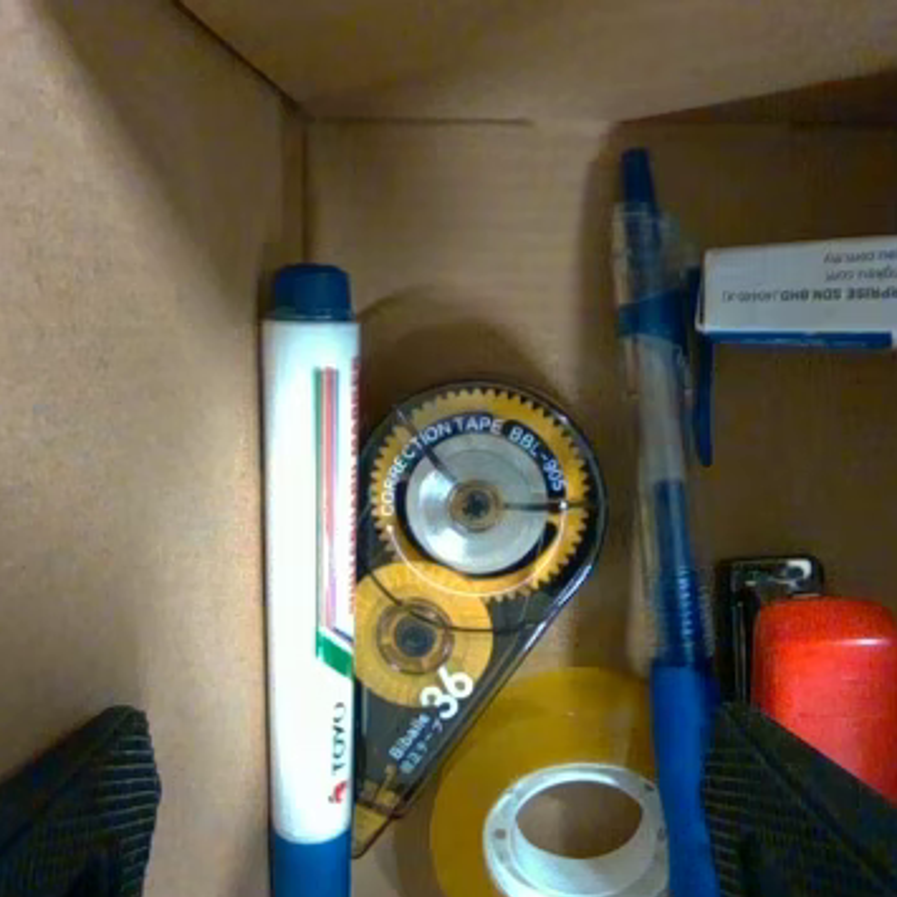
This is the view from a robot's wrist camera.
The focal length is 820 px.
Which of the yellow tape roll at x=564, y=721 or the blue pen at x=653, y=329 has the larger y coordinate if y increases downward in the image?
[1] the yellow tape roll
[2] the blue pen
[1] the yellow tape roll
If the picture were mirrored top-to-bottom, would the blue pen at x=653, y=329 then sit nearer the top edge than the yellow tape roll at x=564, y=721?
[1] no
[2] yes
[1] no
